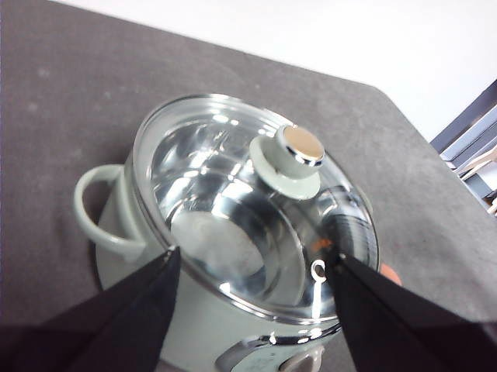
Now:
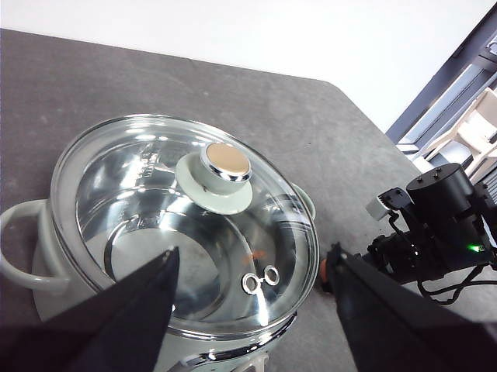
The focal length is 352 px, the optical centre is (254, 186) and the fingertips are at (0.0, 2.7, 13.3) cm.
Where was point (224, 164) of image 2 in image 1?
[300, 147]
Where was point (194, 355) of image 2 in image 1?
[256, 336]
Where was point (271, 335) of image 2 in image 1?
[321, 332]
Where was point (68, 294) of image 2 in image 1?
[141, 260]
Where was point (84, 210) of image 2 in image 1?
[155, 180]
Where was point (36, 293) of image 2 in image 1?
[101, 260]
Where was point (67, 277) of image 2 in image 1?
[143, 242]
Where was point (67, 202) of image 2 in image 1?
[145, 168]
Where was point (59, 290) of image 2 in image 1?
[133, 254]
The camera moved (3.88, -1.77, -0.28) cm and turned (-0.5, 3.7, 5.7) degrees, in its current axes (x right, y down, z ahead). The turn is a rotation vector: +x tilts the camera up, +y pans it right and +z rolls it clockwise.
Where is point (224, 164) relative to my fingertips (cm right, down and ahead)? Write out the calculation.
Same point in image 1: (300, 147)
Lens distortion: small
With the camera's turn undone = (300, 147) rotated by (0.5, -3.7, -5.7) degrees = (273, 141)
Shift in x = 273 − 224 = 49 px
Pixels from centre = 273 − 254 = 19 px
Depth = (focal length × move right − pixels from centre × move ahead) ÷ shift = (352 × 3.88 − 19 × (-0.28)) ÷ 49 = (1365.76 − (-5.32)) ÷ 49 = 1371.08 ÷ 49 = 28.0 cm
Right of the camera = (x − centre x) × depth ÷ focal length = (224 − 254) × 28.0 ÷ 352 = -2.4 cm
Down from the camera = (y − centre y) × depth ÷ focal length = (164 − 186) × 28.0 ÷ 352 = -1.8 cm
From the fingertips = (right, down, depth) − fingertips = (-2.4, -1.8, 28.0) − (0.0, 2.7, 13.3) = (-2.4, -4.5, 14.7) cm
Would closing now pinch that exact spot? no
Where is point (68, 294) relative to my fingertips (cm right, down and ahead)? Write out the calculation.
Same point in image 1: (141, 260)
Lens distortion: small
With the camera's turn undone = (141, 260) rotated by (0.5, -3.7, -5.7) degrees = (124, 271)
Shift in x = 124 − 68 = 56 px
Pixels from centre = 124 − 254 = -130 px
Depth = (focal length × move right − pixels from centre × move ahead) ÷ shift = (352 × 3.88 − (-130) × (-0.28)) ÷ 56 = (1365.76 − 36.4) ÷ 56 = 1329.36 ÷ 56 = 23.7 cm
Right of the camera = (x − centre x) × depth ÷ focal length = (68 − 254) × 23.7 ÷ 352 = -12.5 cm
Down from the camera = (y − centre y) × depth ÷ focal length = (294 − 186) × 23.7 ÷ 352 = 7.3 cm
From the fingertips = (right, down, depth) − fingertips = (-12.5, 7.3, 23.7) − (0.0, 2.7, 13.3) = (-12.5, 4.6, 10.4) cm
Would closing now pinch that exact spot? no
